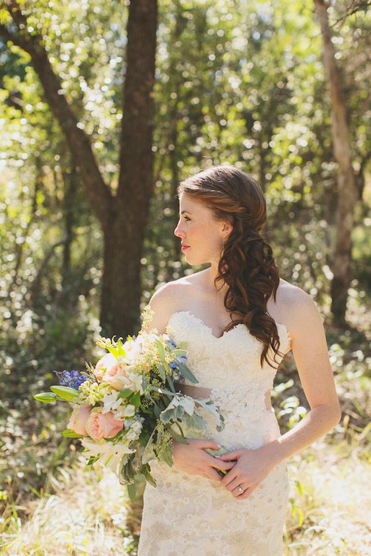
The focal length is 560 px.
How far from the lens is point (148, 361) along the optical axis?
1988mm

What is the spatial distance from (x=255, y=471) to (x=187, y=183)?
1173 mm

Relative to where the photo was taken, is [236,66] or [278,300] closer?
[278,300]

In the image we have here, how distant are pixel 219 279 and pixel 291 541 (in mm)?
2196

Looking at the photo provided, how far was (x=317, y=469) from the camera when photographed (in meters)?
4.30

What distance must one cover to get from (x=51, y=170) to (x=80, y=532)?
271 inches

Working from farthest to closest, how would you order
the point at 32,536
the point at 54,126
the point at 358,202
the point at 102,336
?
the point at 358,202
the point at 54,126
the point at 102,336
the point at 32,536

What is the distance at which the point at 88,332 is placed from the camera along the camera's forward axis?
718 centimetres

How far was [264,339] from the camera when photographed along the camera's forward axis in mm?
2256

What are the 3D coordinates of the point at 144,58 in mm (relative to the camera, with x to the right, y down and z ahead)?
(-471, -2508, 6445)

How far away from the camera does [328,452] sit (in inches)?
194

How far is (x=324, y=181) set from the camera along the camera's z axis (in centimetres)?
1104

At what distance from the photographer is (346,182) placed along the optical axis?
9.03 meters

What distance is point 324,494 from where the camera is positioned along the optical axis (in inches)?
157

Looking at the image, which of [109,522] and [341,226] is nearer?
[109,522]

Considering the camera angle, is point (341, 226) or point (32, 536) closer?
point (32, 536)

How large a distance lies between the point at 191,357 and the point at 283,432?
3152 mm

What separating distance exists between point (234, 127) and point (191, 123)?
731mm

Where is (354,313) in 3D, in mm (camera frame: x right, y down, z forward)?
(3194, 672, 10656)

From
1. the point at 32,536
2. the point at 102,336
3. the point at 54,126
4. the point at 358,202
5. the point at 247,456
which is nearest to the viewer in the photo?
the point at 247,456

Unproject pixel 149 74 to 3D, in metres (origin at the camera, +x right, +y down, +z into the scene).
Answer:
(-0.41, -2.34, 6.48)

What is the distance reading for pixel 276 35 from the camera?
34.5ft

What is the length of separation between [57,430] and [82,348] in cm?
198
